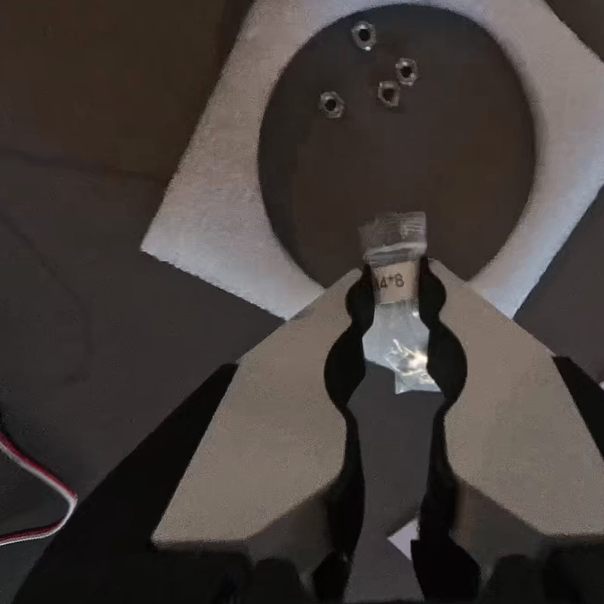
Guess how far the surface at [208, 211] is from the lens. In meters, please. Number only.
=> 0.152
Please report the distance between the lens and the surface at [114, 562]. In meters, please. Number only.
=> 0.067
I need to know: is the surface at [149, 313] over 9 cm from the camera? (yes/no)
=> yes
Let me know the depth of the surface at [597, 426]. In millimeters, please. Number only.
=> 70
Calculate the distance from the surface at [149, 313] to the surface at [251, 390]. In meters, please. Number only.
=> 0.087
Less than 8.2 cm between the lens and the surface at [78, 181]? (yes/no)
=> no
